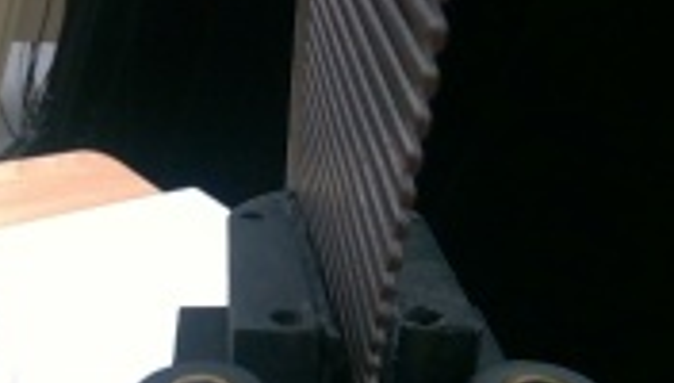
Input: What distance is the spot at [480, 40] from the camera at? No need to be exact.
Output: That's 48in.
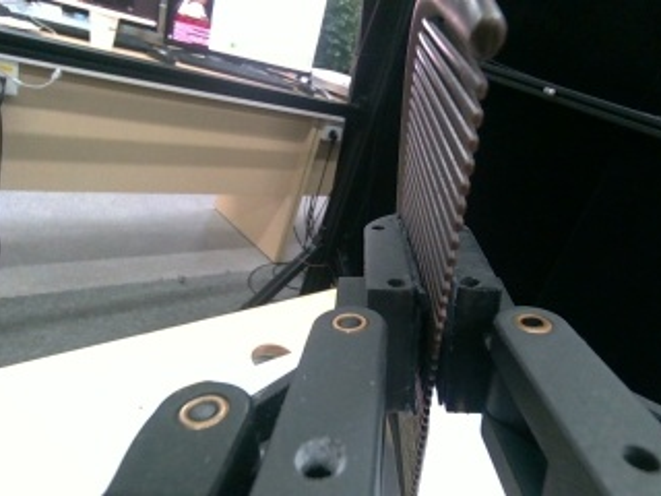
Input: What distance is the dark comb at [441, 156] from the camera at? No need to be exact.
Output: That's 3in.
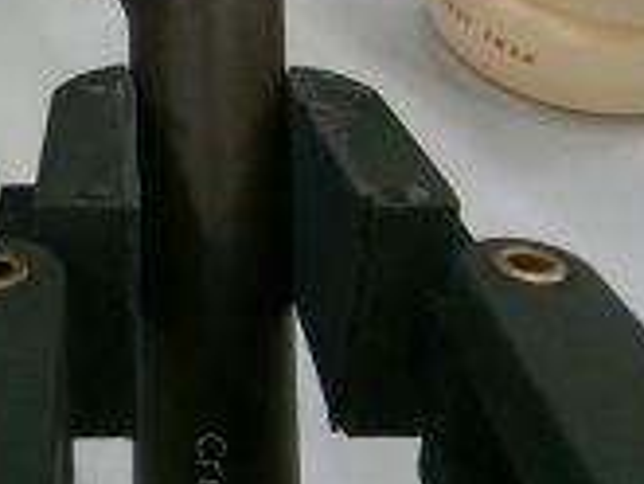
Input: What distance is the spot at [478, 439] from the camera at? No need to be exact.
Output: That's 3in.
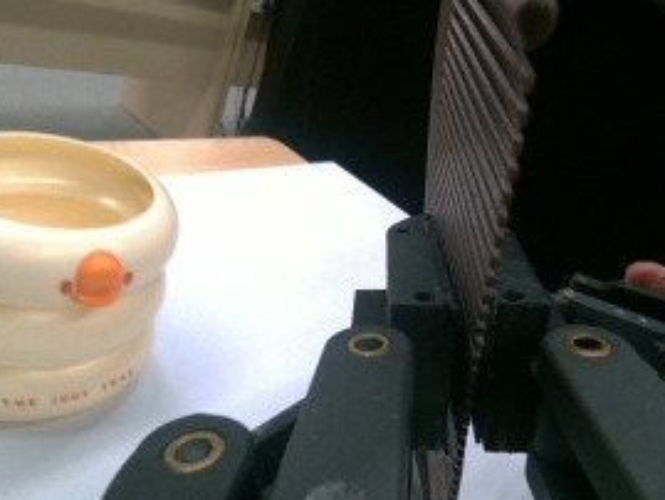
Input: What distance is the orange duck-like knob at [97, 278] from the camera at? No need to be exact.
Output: That's 8in.
